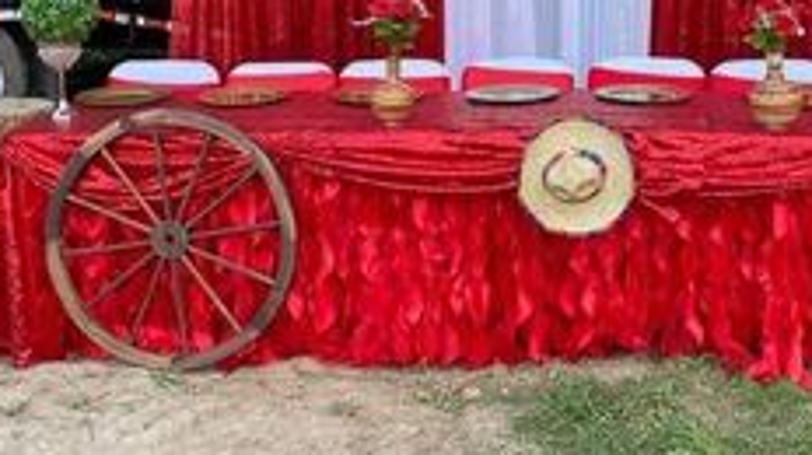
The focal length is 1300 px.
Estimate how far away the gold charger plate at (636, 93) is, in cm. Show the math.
Edge pixels: (593, 94), (690, 94)
Real span ~ 30.1 cm
Span in pixels = 690 - 593 = 97 px
Distance = focal length * real span / span in pixels = 1300 * 30.1 / 97 = 403.4 cm
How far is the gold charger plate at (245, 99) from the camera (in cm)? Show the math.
Edge pixels: (197, 98), (283, 98)
Real span ~ 26.8 cm
Span in pixels = 283 - 197 = 86 px
Distance = focal length * real span / span in pixels = 1300 * 26.8 / 86 = 405.1 cm
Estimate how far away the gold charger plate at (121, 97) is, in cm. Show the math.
Edge pixels: (73, 97), (167, 97)
Real span ~ 28.9 cm
Span in pixels = 167 - 73 = 94 px
Distance = focal length * real span / span in pixels = 1300 * 28.9 / 94 = 399.7 cm
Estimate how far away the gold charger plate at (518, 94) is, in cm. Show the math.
Edge pixels: (464, 94), (561, 94)
Real span ~ 29.8 cm
Span in pixels = 561 - 464 = 97 px
Distance = focal length * real span / span in pixels = 1300 * 29.8 / 97 = 399.4 cm
